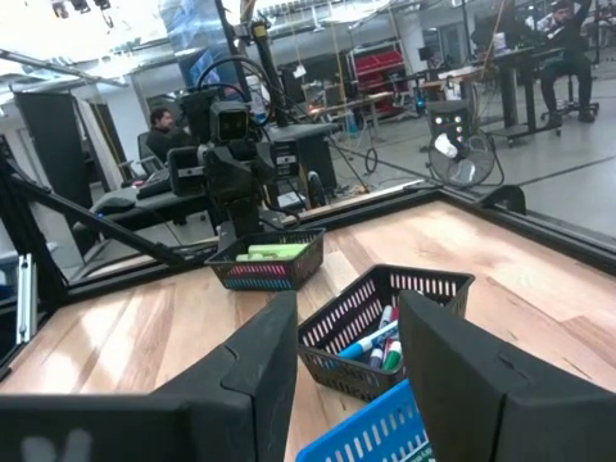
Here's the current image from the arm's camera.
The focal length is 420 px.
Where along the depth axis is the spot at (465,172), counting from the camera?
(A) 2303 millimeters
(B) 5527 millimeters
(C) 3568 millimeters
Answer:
C
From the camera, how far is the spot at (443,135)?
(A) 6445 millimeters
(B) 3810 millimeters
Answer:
B
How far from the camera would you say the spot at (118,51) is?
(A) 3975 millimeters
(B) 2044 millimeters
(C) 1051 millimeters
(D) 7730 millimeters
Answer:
A
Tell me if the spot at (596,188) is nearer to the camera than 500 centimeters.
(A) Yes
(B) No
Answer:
A
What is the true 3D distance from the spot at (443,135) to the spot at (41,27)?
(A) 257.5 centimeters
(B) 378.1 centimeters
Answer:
B
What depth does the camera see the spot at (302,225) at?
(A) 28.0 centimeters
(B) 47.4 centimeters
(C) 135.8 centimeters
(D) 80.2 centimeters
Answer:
D
